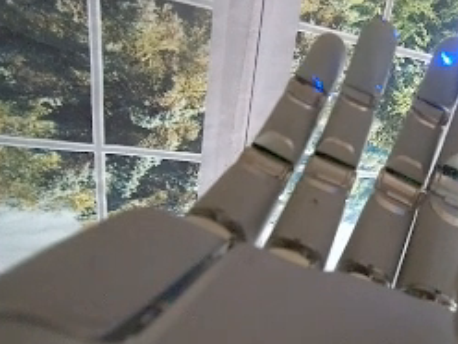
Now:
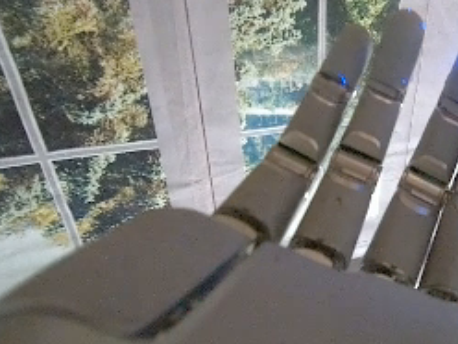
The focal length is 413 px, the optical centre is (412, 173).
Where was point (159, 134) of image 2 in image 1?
[204, 150]
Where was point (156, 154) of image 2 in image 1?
[196, 167]
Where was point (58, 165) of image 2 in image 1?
[109, 158]
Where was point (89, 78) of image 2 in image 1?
[159, 89]
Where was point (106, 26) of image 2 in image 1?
[186, 49]
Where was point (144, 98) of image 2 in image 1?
[200, 116]
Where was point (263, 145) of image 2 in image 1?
hidden
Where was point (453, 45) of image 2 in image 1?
out of view
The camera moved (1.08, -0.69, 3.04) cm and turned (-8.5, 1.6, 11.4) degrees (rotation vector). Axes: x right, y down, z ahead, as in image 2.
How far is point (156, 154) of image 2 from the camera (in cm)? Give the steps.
Same point in image 1: (196, 167)
Lens distortion: small
With the camera's turn undone = (196, 167) rotated by (8.5, -1.6, -11.4) degrees = (177, 150)
Disparity in x = 177 - 156 = 21 px
Pixels from centre = 177 - 412 = -235 px
Depth = (focal length * move right - pixels from centre * move ahead) / disparity = (413 * 1.08 - (-235) * 3.04) / 21 = (446.04 - (-714.4)) / 21 = 1160.44 / 21 = 55.3 cm
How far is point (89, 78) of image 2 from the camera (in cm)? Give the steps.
Same point in image 1: (159, 89)
Lens distortion: small, but non-square pixels can throw off triangulation
Depth: about 46.6 cm
